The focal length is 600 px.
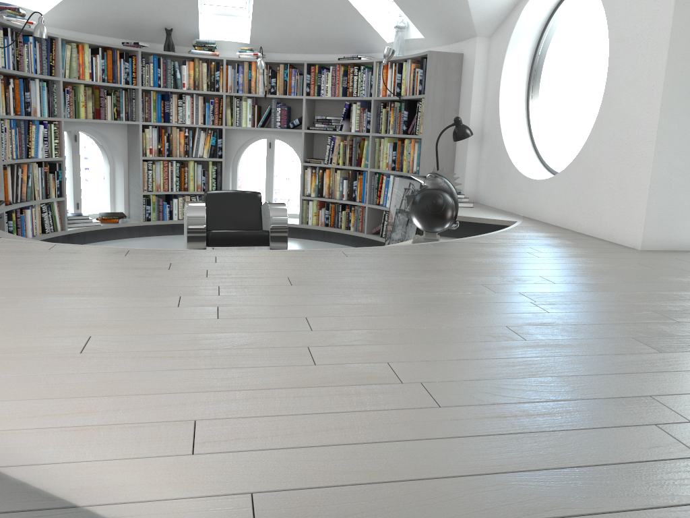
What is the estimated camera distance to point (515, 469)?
1079 mm

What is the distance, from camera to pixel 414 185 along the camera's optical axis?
227 inches

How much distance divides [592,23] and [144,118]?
2724 centimetres

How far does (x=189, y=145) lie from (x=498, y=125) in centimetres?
359

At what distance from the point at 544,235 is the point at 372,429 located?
289 centimetres

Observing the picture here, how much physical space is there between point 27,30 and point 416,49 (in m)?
3.71

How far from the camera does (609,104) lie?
371cm

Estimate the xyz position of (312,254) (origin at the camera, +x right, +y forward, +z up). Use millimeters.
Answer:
(-157, 2866, -65)

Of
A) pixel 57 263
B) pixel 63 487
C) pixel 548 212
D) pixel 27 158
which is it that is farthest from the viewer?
pixel 27 158

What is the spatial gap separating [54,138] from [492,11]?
419 cm

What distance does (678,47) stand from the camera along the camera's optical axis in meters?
3.24

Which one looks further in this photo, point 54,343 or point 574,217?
point 574,217

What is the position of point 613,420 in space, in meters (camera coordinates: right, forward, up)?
(0.58, 1.29, -0.39)

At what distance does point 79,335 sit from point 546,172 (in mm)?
4044

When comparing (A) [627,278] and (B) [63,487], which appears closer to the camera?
(B) [63,487]

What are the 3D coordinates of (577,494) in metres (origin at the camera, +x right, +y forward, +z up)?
(0.39, 1.01, -0.43)

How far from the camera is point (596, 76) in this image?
28640 mm

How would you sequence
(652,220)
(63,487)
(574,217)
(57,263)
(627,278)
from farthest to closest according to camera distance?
(574,217) > (652,220) > (627,278) > (57,263) > (63,487)

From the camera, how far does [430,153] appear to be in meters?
5.69

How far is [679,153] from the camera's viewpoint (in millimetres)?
3369

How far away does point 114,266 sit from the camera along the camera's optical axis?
2.45m

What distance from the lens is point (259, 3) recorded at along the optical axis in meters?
6.44

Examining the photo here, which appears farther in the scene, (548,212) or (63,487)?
(548,212)
